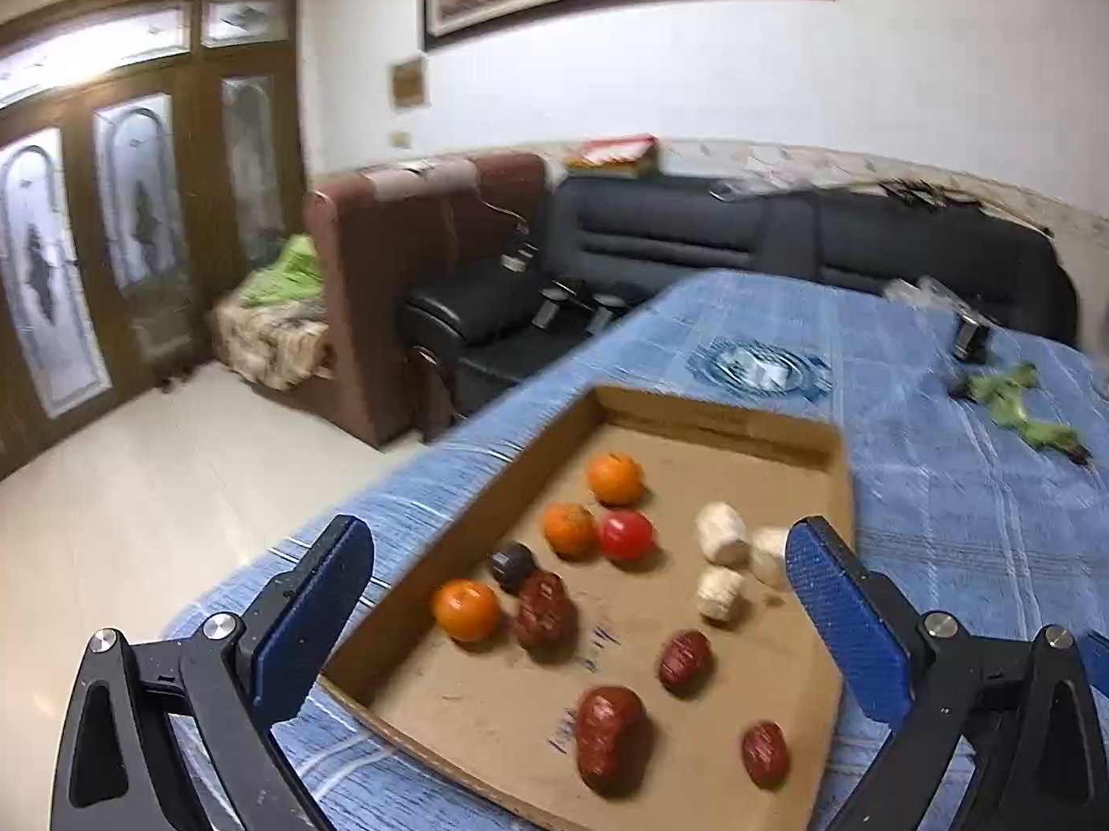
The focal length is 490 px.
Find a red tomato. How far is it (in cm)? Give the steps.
Pixel: (624, 531)
Edges: (599, 535), (654, 535)
Size in pixels = 654 - 599 = 55 px
True size ≈ 3.1 cm
Distance from the camera = focal length * true size / size in pixels = 490 * 3.1 / 55 = 27.6 cm
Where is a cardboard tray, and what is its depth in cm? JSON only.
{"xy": [487, 718], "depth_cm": 18.3}
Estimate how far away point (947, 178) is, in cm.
115.7
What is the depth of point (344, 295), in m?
1.36
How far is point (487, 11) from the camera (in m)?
1.76
